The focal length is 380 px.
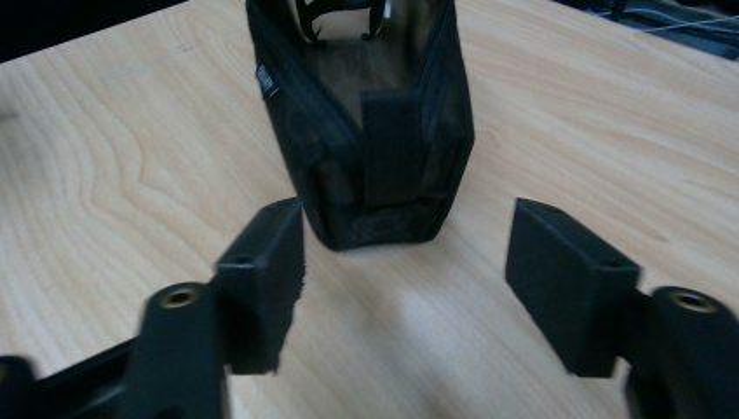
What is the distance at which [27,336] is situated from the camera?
155mm

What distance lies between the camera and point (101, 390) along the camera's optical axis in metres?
0.063

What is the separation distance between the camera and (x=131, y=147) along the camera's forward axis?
0.742ft

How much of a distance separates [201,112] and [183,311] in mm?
215

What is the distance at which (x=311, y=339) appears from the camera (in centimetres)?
15.2

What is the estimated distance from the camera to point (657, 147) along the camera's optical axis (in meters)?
0.217

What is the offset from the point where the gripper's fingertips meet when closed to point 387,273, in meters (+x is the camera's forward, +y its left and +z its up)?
(0.057, 0.000, -0.022)

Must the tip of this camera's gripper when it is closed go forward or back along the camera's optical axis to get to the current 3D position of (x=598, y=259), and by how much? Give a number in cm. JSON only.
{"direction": "back", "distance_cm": 4.1}

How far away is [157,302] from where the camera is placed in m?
0.064

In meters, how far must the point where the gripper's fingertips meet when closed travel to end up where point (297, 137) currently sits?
0.052

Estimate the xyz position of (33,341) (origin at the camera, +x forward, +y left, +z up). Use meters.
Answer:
(0.154, 0.137, -0.054)

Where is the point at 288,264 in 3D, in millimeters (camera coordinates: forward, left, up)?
(84, 18, -12)

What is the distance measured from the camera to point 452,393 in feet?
0.453

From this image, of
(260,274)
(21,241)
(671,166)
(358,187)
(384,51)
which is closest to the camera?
(260,274)

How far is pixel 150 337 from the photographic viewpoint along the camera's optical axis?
5.6 centimetres

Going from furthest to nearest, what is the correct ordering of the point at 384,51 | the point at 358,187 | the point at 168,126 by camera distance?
1. the point at 384,51
2. the point at 168,126
3. the point at 358,187

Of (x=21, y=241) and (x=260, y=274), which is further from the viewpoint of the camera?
(x=21, y=241)

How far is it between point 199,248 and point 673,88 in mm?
310

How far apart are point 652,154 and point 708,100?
0.076 metres

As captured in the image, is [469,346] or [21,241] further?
[21,241]

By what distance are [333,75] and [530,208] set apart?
20.5cm

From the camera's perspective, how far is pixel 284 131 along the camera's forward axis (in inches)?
5.41

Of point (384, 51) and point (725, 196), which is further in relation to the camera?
point (384, 51)

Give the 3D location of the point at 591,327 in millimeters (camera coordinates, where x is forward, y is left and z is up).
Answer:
(72, -43, -23)

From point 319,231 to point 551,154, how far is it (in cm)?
14.1

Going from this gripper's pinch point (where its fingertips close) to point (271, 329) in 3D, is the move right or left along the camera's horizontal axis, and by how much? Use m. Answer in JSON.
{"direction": "left", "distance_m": 0.028}

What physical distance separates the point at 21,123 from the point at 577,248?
1.059 feet
